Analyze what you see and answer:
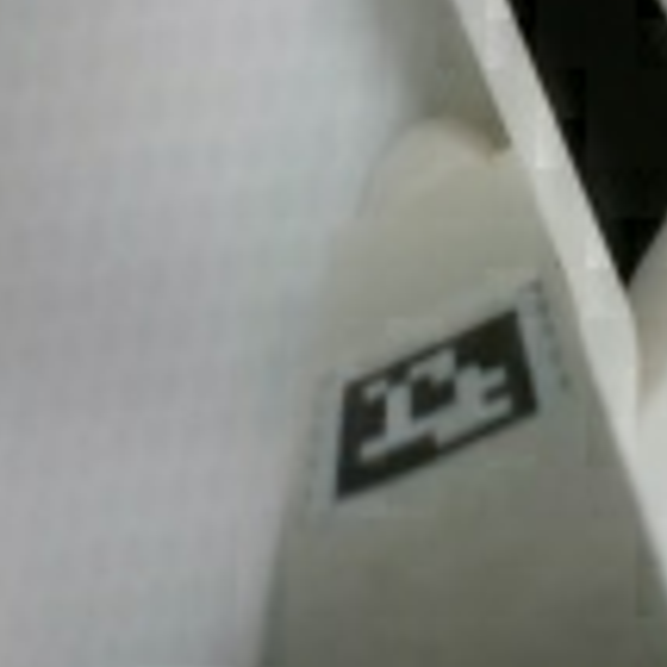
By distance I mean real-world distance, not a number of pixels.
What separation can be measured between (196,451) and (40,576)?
0.03 meters

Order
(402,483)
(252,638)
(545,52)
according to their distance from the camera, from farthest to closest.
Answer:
(252,638)
(545,52)
(402,483)

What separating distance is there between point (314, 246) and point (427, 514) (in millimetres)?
104

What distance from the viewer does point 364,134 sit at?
17.5cm

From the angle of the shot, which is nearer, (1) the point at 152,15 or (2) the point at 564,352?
(2) the point at 564,352

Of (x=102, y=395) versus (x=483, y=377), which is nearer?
(x=483, y=377)

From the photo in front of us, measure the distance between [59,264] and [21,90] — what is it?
18 millimetres

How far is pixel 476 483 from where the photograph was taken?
7.6 cm

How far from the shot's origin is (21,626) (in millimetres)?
195

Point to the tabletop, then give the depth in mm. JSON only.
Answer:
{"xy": [21, 196], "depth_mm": 181}

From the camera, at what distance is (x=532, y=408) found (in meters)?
0.08

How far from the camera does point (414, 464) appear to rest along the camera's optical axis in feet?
0.27

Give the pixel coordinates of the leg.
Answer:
(501,508)

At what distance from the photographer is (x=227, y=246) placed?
0.18m

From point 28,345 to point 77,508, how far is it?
0.76 inches

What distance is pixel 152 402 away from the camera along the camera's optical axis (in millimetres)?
186

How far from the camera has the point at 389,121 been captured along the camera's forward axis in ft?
0.57

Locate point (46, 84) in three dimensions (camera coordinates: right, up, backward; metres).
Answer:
(-0.049, 0.025, -0.178)

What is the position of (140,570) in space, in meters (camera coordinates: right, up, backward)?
(-0.036, -0.025, -0.192)
